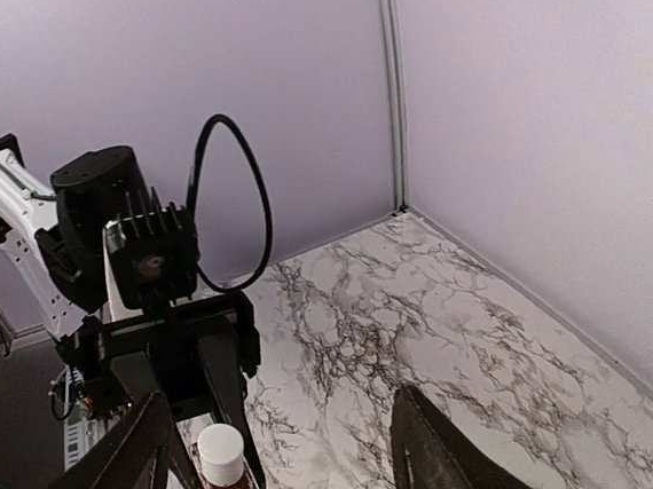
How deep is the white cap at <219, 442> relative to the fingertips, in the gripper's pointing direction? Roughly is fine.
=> 1cm
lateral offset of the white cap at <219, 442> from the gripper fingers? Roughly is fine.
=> left 2cm
